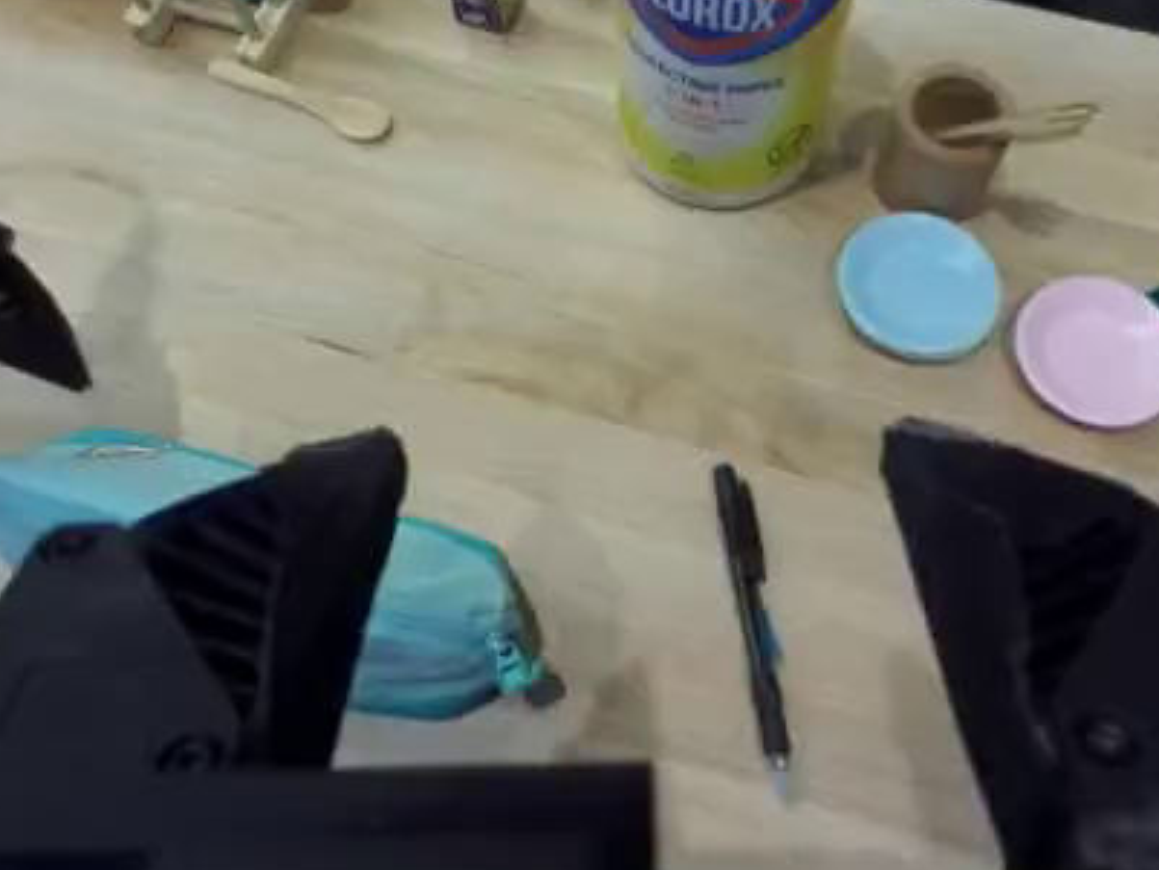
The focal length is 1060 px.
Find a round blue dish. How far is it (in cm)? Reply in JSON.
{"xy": [917, 273], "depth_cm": 52.1}
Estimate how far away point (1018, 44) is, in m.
0.597
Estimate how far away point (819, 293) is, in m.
0.531
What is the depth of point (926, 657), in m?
0.456
